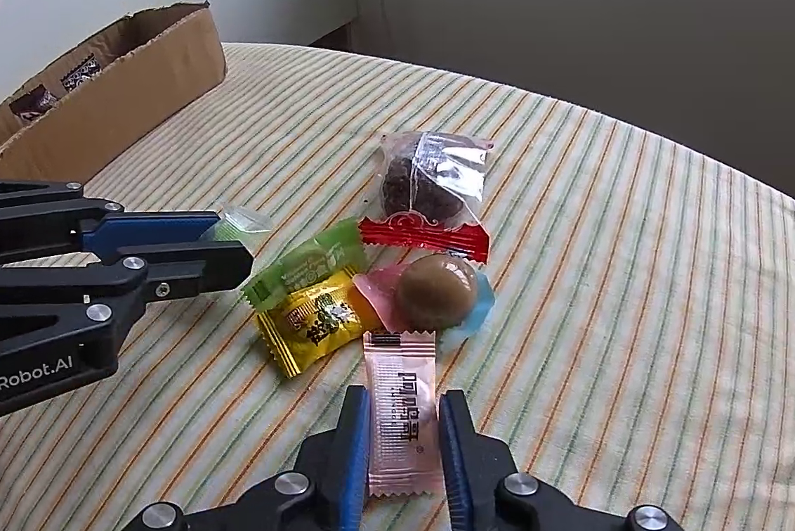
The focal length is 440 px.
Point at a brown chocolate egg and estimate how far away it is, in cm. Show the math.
Pixel: (437, 290)
Opposite edges: (395, 292), (476, 292)
Apparent size = 476 - 395 = 81 px
True size ≈ 2.7 cm
Distance from the camera = focal length * true size / apparent size = 440 * 2.7 / 81 = 14.7 cm
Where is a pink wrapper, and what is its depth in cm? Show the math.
Pixel: (398, 359)
Opposite edges: (400, 334), (405, 495)
Apparent size = sqrt((405 - 400)^2 + (495 - 334)^2) = 161 px
True size ≈ 4.9 cm
Distance from the camera = focal length * true size / apparent size = 440 * 4.9 / 161 = 13.4 cm
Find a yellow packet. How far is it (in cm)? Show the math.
Pixel: (324, 315)
Opposite edges: (268, 348), (361, 295)
Apparent size = sqrt((361 - 268)^2 + (348 - 295)^2) = 107 px
True size ≈ 3.8 cm
Distance from the camera = focal length * true size / apparent size = 440 * 3.8 / 107 = 15.6 cm
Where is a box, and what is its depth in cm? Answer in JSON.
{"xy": [106, 93], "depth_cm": 20.6}
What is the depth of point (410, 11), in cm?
60.4
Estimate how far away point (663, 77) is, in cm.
46.5
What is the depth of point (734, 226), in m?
0.169
